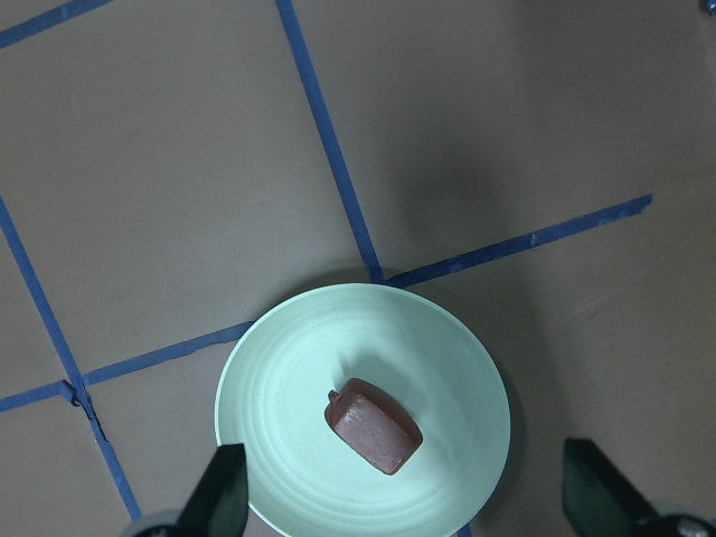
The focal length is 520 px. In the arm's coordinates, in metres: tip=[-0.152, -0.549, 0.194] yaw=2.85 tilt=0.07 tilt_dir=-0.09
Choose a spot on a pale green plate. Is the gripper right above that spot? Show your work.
Pale green plate: pixel (386, 336)
Where the gripper would land: (401, 319)
Offset right in the image ≈ -0.011 m
Offset up in the image ≈ -0.013 m
Image right, in the arm's axes = (cos(yaw), sin(yaw)) = (cos(2.85), sin(2.85)) = (-0.958, 0.287)
Image up, in the arm's axes = (-sin(yaw), cos(yaw)) = (-0.287, -0.958)
Move = offset right · image right + offset up · image up = -0.011 · (-0.958, 0.287) + (-0.013) · (-0.287, -0.958) = (0.014, 0.009) m
Target = tip + move = (-0.152, -0.549) + (0.014, 0.009) = (-0.138, -0.540) m
Distance to move = √(0.014² + 0.009²) = 0.017 m
Lined up (within 0.02 m)? 0.017 < 0.02, so yes
